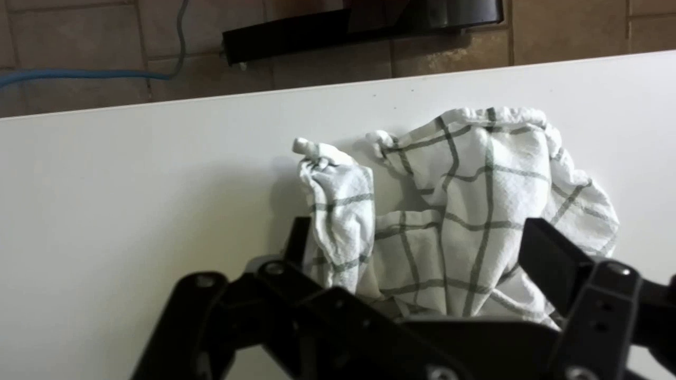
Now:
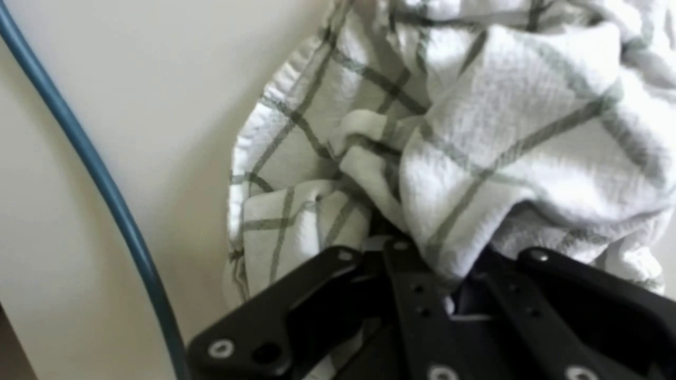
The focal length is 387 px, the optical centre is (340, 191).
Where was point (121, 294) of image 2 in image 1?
out of view
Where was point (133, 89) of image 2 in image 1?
out of view
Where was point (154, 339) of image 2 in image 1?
out of view
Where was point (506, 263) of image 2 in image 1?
on the gripper
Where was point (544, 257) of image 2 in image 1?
on the gripper
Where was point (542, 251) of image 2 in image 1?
on the gripper
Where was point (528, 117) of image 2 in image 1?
out of view
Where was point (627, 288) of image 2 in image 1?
on the gripper
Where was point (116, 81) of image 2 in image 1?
out of view
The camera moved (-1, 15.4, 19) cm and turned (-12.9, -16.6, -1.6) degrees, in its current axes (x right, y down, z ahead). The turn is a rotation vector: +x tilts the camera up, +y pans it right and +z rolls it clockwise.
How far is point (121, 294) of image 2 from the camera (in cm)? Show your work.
Same point in image 1: out of view, so can't triangulate
Estimated depth ~ 25.9 cm
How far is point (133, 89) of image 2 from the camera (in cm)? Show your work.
Same point in image 1: out of view, so can't triangulate
Estimated depth ~ 19.8 cm
